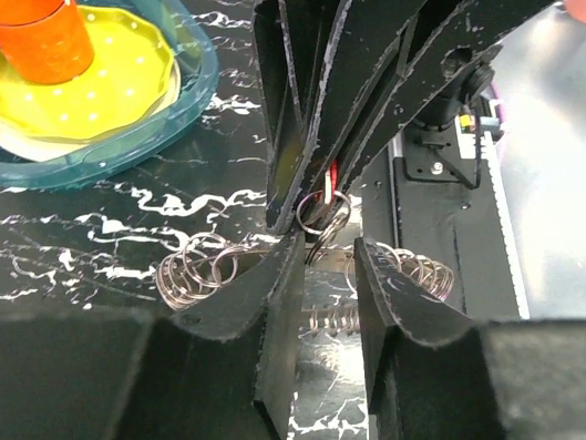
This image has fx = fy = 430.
To keep away from the yellow plate near 125,79, should the gripper head left or head right?
right
Hey, is the orange cup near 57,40 more than 20 centimetres away from the gripper's fingertips if you measure in a straight line? True or false?
true
